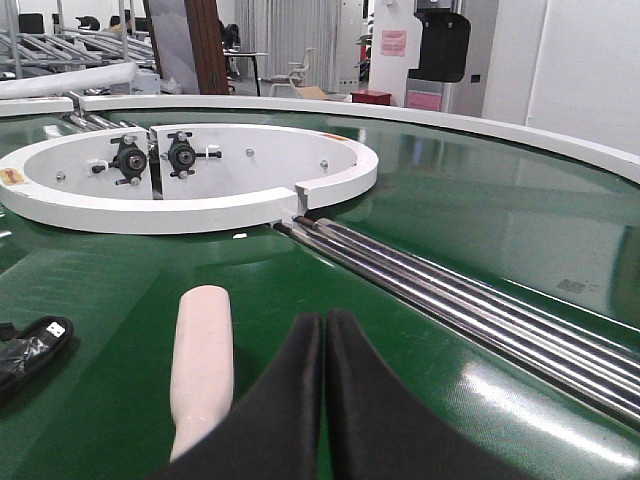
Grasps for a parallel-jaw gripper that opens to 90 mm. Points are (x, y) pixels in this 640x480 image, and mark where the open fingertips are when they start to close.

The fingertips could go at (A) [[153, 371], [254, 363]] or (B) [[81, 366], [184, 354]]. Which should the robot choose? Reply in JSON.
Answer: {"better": "A", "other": "finger_hits_object"}

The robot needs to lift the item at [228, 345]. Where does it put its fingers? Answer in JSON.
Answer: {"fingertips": [[156, 390], [250, 380]]}

